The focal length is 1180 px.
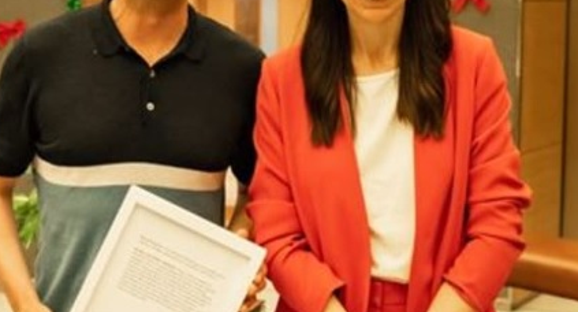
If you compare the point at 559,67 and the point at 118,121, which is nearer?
the point at 118,121

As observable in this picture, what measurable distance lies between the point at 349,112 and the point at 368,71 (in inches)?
3.8

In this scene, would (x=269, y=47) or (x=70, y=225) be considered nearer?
(x=70, y=225)

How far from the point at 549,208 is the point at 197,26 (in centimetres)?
484

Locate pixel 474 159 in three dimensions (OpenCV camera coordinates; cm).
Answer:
(32, 1, 204)

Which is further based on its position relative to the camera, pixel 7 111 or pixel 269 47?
pixel 269 47

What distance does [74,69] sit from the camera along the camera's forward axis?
2133 mm

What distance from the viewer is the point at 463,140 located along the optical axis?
2026mm

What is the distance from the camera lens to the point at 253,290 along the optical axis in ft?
6.70

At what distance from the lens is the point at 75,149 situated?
2102 millimetres

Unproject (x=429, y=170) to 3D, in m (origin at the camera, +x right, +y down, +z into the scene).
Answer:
(0.24, 0.02, 2.01)

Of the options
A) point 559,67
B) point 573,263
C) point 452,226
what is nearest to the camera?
point 452,226

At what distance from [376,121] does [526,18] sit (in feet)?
14.3

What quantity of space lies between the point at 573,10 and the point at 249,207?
16.1 feet

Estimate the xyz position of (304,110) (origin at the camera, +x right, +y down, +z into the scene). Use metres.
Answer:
(0.03, -0.08, 2.07)

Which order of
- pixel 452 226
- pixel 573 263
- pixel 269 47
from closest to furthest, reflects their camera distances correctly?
pixel 452 226 < pixel 573 263 < pixel 269 47

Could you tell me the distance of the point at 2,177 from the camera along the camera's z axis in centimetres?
223

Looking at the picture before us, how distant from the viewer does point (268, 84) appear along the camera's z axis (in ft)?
6.95

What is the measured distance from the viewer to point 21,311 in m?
2.10

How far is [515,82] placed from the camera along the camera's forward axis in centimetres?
624

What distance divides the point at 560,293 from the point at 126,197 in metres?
2.74

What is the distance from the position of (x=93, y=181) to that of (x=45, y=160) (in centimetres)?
12

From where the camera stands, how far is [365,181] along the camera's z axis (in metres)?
2.04
